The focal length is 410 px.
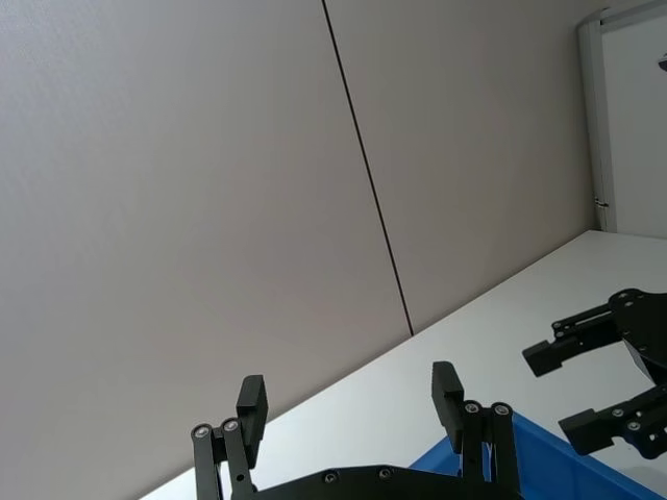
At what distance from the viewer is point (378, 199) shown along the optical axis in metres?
0.549

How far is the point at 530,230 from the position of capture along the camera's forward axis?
2.256 ft

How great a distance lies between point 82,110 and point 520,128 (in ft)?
1.936

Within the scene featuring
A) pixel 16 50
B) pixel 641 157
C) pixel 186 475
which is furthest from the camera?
pixel 641 157

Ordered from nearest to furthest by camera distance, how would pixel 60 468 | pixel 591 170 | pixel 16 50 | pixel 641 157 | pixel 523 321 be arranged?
pixel 16 50 < pixel 60 468 < pixel 523 321 < pixel 641 157 < pixel 591 170

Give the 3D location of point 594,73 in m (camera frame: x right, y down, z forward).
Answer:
(0.413, -0.272, 0.648)

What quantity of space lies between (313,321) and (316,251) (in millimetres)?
88

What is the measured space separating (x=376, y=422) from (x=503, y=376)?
15.9 cm

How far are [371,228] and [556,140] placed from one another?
377 mm

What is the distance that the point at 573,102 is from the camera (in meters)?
0.681

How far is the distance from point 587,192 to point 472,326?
367mm

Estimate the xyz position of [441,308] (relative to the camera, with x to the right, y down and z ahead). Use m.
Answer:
(0.160, 0.098, 0.621)

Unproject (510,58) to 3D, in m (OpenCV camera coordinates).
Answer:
(0.262, -0.277, 0.609)

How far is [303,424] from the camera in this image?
0.483 m

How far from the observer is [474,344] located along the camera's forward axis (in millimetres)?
548

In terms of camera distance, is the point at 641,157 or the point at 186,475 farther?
the point at 641,157

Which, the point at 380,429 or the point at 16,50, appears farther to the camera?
the point at 380,429

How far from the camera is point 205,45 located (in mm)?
429

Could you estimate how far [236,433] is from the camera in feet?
0.489

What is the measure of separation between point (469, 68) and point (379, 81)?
150 millimetres

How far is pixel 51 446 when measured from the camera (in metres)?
0.392

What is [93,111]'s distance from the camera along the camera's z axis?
1.274ft

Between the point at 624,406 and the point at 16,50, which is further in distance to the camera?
the point at 16,50
